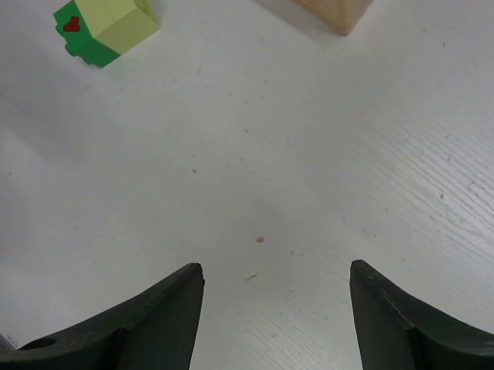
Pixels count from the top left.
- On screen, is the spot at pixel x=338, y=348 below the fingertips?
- Yep.
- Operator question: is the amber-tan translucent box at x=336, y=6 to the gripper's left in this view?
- Nope.
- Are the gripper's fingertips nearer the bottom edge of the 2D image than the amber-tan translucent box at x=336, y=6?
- Yep.
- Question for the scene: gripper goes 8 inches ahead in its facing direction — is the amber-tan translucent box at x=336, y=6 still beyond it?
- Nope.
